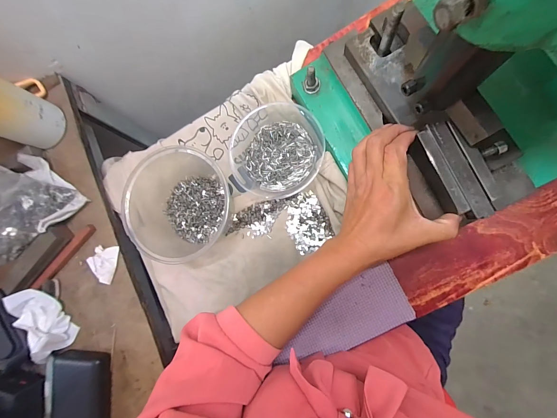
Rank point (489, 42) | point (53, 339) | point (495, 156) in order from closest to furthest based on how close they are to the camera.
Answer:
point (489, 42) → point (495, 156) → point (53, 339)

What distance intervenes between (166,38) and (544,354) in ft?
4.872

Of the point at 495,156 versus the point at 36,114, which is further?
the point at 36,114

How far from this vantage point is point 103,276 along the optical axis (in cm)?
37.2

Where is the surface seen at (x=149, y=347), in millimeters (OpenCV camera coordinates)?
(-177, 192, 359)

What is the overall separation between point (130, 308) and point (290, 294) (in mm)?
243

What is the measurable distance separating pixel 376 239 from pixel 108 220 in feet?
1.186

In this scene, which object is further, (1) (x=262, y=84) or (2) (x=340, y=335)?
(1) (x=262, y=84)

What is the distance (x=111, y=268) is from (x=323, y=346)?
1.031 ft

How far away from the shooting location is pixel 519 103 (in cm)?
29.4

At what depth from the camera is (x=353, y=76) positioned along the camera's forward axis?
0.322 meters

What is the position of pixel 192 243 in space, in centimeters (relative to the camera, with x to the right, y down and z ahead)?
(-12.9, 5.3, 39.7)

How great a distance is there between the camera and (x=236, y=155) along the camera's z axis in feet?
1.343

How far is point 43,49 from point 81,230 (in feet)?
0.868

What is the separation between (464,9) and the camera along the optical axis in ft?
0.428

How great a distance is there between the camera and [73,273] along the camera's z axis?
383mm

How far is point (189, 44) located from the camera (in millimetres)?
468

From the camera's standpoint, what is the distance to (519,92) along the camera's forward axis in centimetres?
29.2

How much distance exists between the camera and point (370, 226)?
25.9 centimetres

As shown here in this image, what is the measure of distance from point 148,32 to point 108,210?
283 mm

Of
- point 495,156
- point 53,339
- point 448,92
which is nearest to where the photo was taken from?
point 448,92

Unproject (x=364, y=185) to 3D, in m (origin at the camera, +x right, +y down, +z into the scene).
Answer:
(0.087, -0.024, 0.274)

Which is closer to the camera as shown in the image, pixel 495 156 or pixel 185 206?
pixel 495 156
